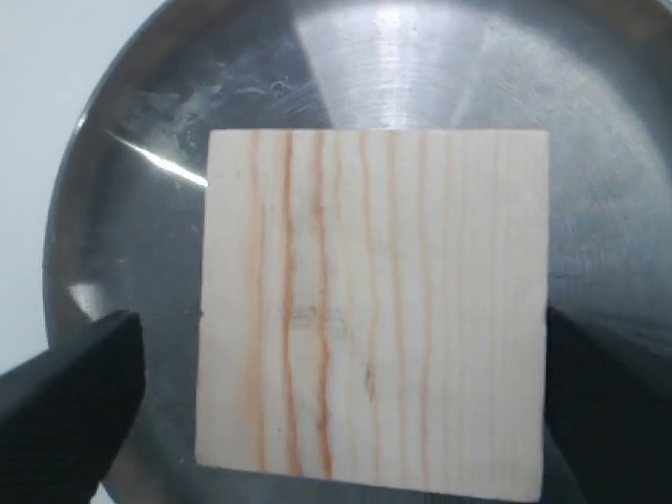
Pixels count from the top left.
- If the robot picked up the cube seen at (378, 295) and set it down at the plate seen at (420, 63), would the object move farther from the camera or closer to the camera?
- farther
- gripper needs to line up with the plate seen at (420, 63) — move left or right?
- right
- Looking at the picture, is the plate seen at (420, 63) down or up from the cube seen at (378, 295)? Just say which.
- up
